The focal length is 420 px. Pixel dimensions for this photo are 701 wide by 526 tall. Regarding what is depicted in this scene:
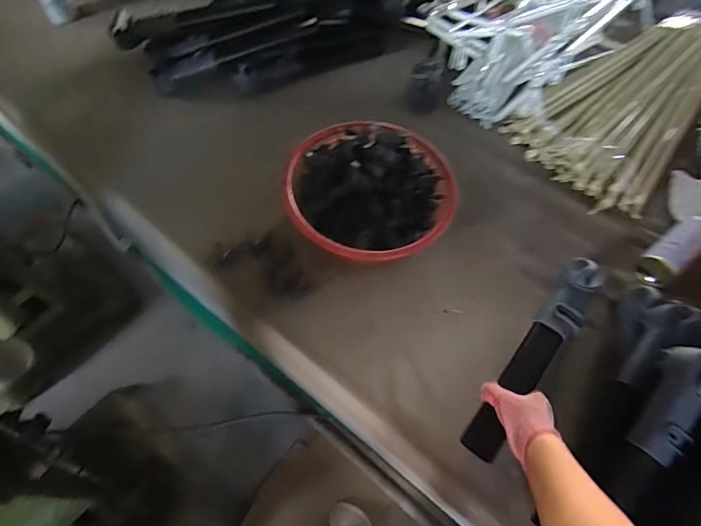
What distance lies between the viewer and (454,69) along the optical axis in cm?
101.7

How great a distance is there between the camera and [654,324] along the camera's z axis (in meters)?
0.652

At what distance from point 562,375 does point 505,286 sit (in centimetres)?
17.9

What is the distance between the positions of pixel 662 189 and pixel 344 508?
1139 millimetres

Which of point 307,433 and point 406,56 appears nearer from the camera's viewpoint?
point 406,56

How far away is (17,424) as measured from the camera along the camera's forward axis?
847 mm

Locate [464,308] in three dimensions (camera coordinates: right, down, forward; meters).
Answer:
(0.210, 0.083, 0.773)

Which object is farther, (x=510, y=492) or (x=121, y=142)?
(x=121, y=142)

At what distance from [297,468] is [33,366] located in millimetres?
869

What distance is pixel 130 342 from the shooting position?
57.33 inches

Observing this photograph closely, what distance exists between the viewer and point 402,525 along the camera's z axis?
118.6 cm

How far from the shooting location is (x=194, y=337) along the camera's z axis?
1550 millimetres

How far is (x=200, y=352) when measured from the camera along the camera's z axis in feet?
5.105

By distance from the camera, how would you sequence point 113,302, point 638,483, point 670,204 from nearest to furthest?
point 638,483
point 670,204
point 113,302

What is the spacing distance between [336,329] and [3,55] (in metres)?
1.137

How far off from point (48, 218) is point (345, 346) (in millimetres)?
1578

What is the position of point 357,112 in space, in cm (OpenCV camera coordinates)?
(1.6, -34.5, 96.2)

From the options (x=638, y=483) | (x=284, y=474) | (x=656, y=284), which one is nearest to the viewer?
(x=638, y=483)

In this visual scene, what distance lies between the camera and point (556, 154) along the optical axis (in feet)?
2.919

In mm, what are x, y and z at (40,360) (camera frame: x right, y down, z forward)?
(-961, 301, 1298)

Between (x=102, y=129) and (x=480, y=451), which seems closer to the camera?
(x=480, y=451)

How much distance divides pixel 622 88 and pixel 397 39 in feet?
1.795

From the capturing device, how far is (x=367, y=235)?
30.73 inches
